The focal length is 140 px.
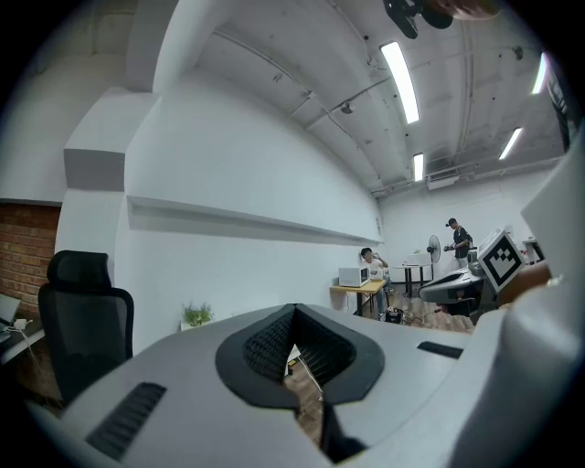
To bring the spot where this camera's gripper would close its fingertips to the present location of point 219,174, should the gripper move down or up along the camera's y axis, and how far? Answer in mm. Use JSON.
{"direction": "up", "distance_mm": 475}

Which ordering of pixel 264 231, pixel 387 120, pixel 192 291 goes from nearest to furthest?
pixel 192 291 → pixel 264 231 → pixel 387 120

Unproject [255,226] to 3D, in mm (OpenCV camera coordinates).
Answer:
(-327, -71, 1184)

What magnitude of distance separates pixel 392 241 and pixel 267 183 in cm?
510.1

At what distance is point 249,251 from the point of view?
3.598 feet

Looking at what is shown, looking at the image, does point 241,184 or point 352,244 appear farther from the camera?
point 352,244

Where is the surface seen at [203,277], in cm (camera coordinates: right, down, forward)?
(-60.3, 29.2, 81.4)

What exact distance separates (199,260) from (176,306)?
1.115ft

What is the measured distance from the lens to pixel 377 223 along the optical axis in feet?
13.40

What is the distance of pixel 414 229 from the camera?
3920 millimetres

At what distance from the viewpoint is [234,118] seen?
39.14 inches

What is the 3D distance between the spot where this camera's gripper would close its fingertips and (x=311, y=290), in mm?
1562

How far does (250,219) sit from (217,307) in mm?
724

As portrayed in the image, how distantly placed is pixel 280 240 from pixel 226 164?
2.689ft

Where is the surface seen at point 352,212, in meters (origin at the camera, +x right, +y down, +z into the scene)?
(1.134, -0.415, 2.481)

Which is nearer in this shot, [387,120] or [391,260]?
[387,120]

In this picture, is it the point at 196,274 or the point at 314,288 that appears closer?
the point at 196,274

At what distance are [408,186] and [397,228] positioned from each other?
5.143 feet

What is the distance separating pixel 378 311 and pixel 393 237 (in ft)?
11.21

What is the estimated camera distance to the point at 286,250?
1383mm

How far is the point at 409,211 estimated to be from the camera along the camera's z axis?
13.362ft

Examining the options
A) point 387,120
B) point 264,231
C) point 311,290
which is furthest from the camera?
point 387,120

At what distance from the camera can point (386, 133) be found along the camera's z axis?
2.13 metres

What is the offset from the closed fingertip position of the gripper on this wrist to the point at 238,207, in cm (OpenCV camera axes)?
(-39.2, -24.6, 81.3)

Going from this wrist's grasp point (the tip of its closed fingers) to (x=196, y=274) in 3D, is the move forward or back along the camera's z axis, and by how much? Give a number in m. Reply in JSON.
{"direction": "forward", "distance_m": 0.677}

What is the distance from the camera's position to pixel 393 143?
7.677 feet

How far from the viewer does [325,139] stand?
2.17m
